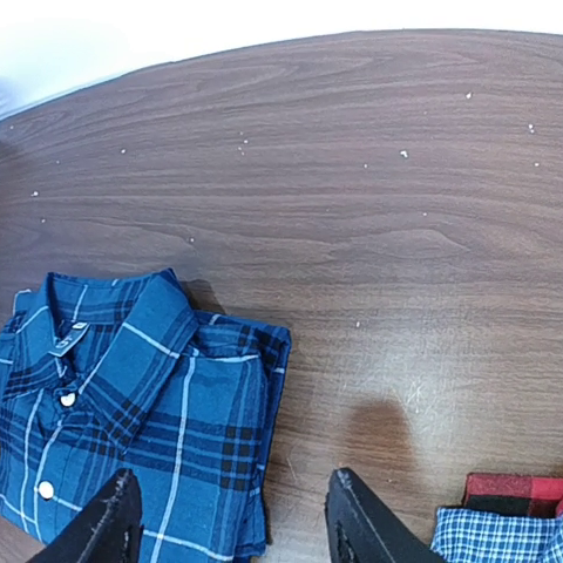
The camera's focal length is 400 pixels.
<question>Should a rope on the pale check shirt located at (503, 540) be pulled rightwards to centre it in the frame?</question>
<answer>no</answer>
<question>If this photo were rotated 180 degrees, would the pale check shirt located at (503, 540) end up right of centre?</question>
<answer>no</answer>
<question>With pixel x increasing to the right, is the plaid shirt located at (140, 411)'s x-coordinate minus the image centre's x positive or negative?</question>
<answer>negative</answer>
